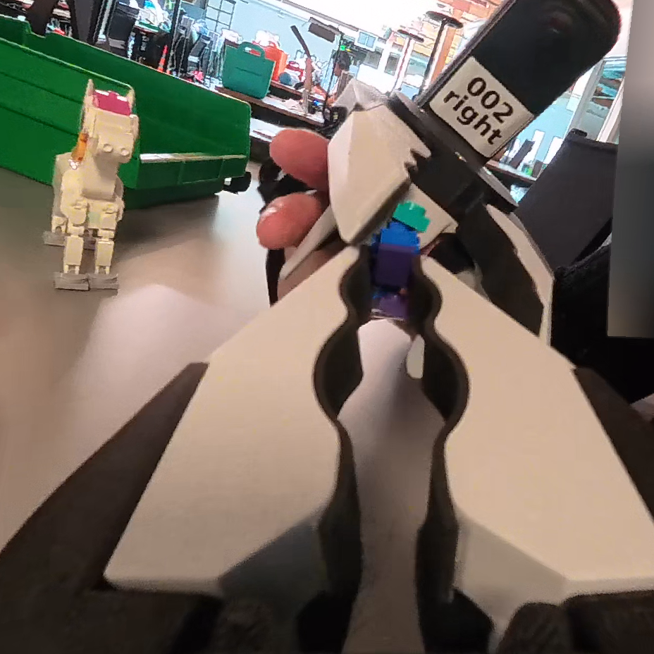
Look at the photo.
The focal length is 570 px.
Does pixel column 8, row 472 appear deeper in the image than the green bin at column 15, row 91? (yes/no)
Answer:
no
Estimate depth: pixel column 399, row 178.
Answer:
14.0cm
Which is the more distant of pixel column 533, row 234 and pixel column 72, row 189?
Answer:
pixel column 533, row 234
Check whether pixel column 314, row 309 lies at a greater depth than pixel column 559, row 452. (yes/no)
Answer:
yes
Depth to pixel column 343, row 194, please.
Answer:
13.7cm
